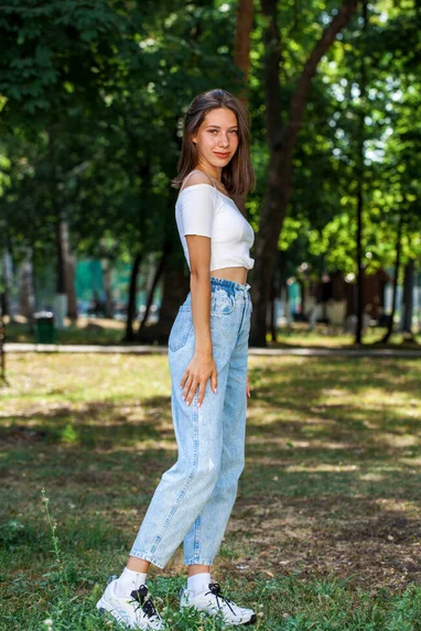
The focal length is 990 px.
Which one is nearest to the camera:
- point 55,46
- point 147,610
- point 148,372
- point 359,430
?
point 147,610

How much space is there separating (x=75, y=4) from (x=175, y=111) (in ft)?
6.61

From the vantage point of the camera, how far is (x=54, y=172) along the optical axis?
31.1m

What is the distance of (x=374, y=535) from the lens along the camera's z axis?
566 centimetres

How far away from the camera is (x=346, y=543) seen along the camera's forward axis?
547 centimetres

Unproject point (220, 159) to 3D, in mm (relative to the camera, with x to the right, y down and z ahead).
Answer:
(42, -623, 3931)

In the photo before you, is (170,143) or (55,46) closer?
(55,46)

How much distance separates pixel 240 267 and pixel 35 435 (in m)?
6.98

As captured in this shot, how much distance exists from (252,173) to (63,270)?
31.5 meters

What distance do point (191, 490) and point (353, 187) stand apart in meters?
25.1

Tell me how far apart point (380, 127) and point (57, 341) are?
1047 centimetres

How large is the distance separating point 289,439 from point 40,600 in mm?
6748

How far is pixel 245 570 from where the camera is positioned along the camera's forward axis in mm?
4914

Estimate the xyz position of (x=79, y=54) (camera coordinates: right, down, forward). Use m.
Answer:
(-1.33, -2.67, 10.09)

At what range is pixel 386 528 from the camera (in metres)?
5.86

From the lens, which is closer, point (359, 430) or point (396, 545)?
point (396, 545)

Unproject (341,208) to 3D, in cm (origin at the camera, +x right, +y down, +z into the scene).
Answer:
(395, -323, 2988)

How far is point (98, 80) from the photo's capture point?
1080cm

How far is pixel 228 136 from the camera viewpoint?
3.91 m

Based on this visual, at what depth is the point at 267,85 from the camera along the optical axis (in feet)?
72.2

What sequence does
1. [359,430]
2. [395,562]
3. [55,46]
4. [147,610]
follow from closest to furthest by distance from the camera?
[147,610]
[395,562]
[55,46]
[359,430]

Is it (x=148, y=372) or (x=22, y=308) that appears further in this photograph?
(x=22, y=308)

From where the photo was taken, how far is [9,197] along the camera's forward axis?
1303 inches
